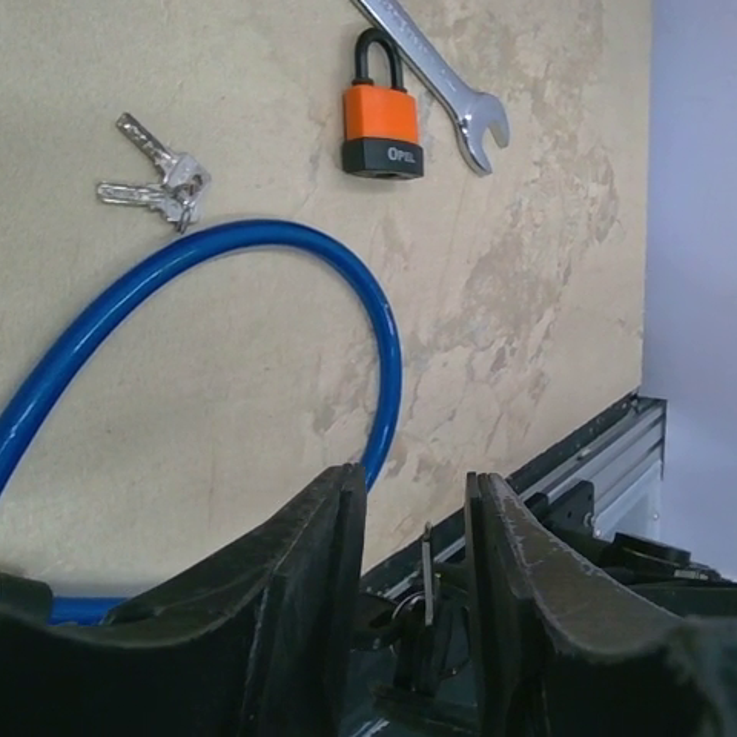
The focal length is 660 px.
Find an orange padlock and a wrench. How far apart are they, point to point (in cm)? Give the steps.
Orange padlock: pixel (383, 142), depth ≈ 32.8 cm
Wrench: pixel (478, 114), depth ≈ 41.0 cm
Difference across the image ≈ 6.9 cm
Depth difference = 41.0 - 32.8 = 8.2 cm
Straight-line distance = sqrt(difference across the image^2 + depth difference^2) = sqrt(6.9^2 + 8.2^2) = 10.7 cm
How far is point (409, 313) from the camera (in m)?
0.395
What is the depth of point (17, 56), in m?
0.217
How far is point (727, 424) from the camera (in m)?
0.715
